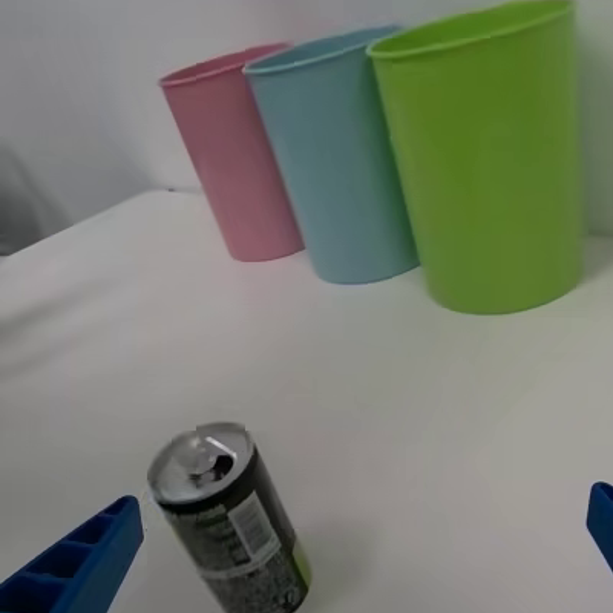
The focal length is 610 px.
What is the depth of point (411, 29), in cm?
53.0
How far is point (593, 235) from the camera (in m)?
0.605
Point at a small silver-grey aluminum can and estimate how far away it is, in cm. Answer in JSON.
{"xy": [230, 526], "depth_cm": 27.8}
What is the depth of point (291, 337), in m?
0.572
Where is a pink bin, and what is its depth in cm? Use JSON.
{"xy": [238, 150], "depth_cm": 66.6}
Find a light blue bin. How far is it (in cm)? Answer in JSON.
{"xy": [340, 158], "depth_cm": 56.0}
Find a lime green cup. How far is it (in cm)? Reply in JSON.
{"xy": [488, 150], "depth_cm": 44.6}
